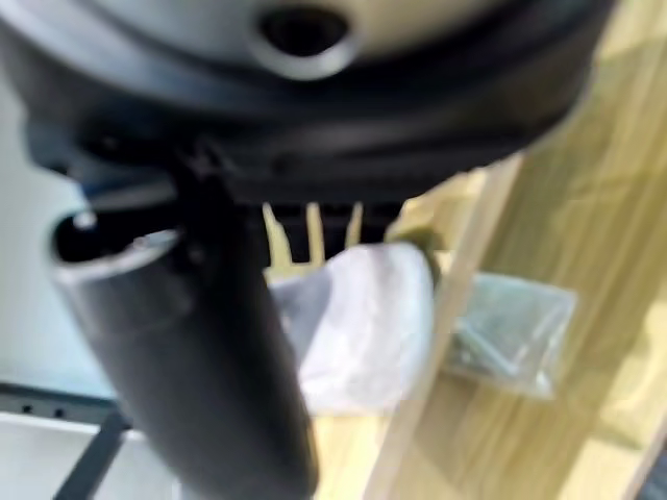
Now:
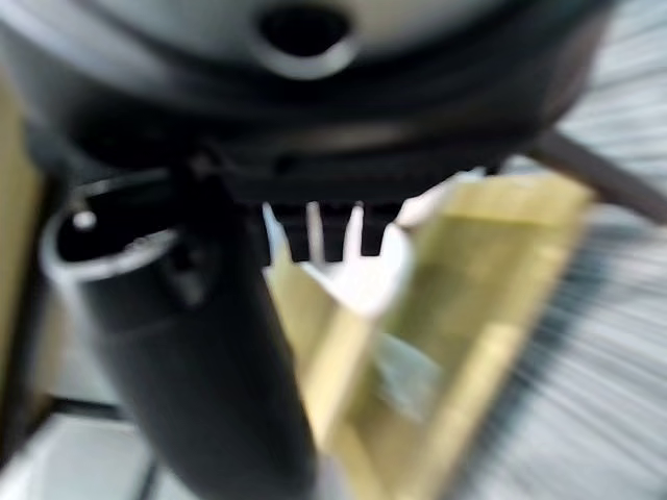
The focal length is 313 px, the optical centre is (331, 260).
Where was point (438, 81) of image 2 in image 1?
on the gripper
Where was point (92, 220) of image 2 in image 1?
on the gripper
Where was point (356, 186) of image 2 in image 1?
on the gripper
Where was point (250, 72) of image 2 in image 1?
on the gripper
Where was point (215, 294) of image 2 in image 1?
on the gripper
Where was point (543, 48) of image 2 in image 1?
on the gripper
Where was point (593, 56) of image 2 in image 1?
on the gripper
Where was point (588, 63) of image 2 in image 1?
on the gripper
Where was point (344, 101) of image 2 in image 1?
on the gripper
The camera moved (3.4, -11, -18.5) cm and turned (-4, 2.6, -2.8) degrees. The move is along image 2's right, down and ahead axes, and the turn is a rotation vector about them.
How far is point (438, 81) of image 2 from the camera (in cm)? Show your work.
Same point in image 1: it moves with the camera, so can't triangulate
Depth: about 4.4 cm
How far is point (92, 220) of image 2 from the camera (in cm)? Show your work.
Same point in image 1: it moves with the camera, so can't triangulate
Depth: about 5.6 cm
